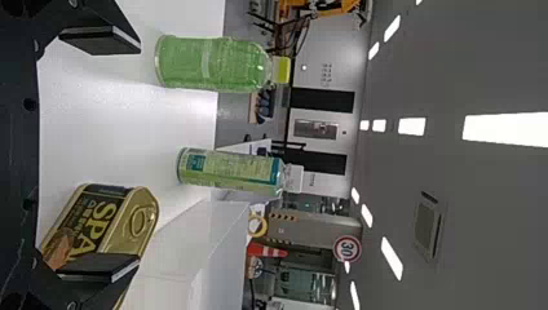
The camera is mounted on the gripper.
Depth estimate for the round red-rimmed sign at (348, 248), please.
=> 4.66 meters
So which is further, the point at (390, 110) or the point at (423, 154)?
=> the point at (390, 110)
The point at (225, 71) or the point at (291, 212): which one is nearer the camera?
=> the point at (225, 71)
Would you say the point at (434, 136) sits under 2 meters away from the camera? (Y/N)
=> N
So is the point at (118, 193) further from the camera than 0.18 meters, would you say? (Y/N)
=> Y
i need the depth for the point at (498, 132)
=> 2.57 meters
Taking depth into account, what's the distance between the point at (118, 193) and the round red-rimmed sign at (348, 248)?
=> 4.89 meters
